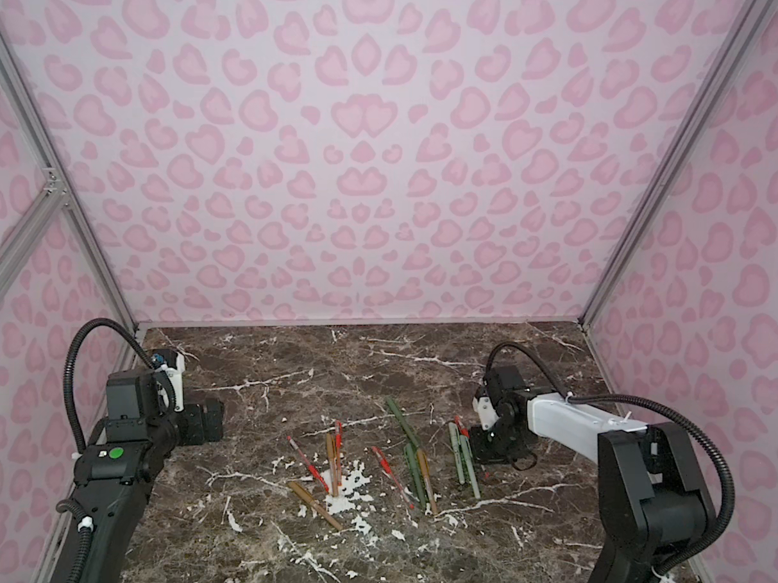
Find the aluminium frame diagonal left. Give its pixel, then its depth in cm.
(5, 258), 78.7 cm
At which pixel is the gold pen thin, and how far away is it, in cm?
(422, 454), 98.6 cm
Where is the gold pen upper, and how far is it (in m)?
(331, 441), 1.004 m
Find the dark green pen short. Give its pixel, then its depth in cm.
(411, 457), 97.4 cm
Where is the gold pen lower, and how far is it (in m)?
(303, 494), 0.932 m
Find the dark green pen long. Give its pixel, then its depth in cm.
(389, 399), 107.0 cm
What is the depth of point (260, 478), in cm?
96.3
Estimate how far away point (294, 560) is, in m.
0.860
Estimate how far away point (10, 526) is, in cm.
83.3
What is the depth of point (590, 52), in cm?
81.1
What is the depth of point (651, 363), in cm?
104.3
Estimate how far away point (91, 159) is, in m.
0.934
